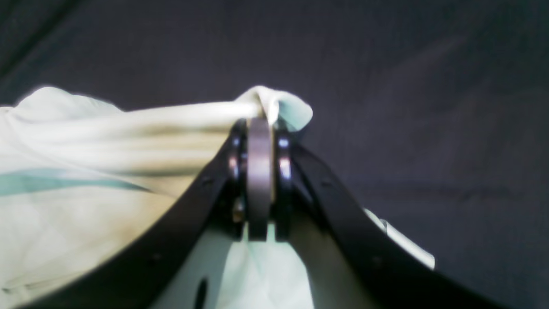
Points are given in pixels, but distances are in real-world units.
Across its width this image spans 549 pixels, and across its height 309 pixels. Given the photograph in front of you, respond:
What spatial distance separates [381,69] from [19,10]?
0.296 metres

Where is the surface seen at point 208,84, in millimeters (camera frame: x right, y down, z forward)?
(-51, -54, 221)

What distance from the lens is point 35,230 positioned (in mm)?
189

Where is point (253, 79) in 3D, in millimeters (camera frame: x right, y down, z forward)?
(-17, -58, 222)

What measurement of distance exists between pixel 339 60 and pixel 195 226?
194 millimetres

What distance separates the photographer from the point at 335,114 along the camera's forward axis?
220mm

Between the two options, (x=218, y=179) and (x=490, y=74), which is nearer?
(x=218, y=179)

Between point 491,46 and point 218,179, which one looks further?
point 491,46

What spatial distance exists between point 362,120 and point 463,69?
0.089 m

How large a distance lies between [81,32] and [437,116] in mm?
288

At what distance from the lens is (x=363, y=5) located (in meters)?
0.230

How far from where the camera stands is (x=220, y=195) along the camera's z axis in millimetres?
80

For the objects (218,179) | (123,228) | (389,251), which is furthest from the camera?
(123,228)

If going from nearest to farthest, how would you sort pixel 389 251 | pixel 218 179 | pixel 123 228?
pixel 389 251 < pixel 218 179 < pixel 123 228

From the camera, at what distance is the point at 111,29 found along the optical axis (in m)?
0.225

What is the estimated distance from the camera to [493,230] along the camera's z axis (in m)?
0.213

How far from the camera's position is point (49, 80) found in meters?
0.219

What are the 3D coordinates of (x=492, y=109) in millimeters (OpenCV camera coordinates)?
(167, -35, 223)

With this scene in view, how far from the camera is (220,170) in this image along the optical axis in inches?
3.48

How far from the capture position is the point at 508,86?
0.737 ft

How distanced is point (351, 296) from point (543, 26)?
0.960 ft

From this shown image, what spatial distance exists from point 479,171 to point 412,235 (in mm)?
70

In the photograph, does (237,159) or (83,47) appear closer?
(237,159)
